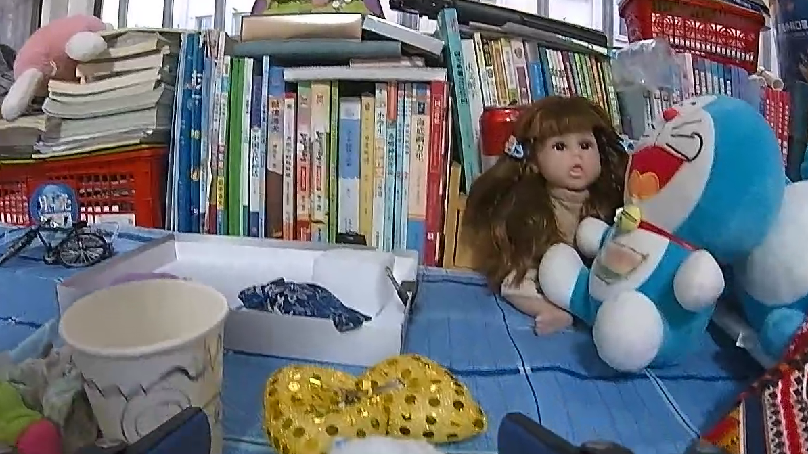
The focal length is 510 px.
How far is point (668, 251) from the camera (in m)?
0.32
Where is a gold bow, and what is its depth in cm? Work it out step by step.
Position in the image: (372, 404)
Endpoints: (264, 430), (461, 383)
Apparent size = sqrt((461 - 264)^2 + (430 - 383)^2) = 203 px
Physical size: about 10.4 cm
Depth = focal length * physical size / apparent size = 510 * 10.4 / 203 = 26.1 cm
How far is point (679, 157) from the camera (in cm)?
30.7
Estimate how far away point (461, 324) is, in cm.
43.3
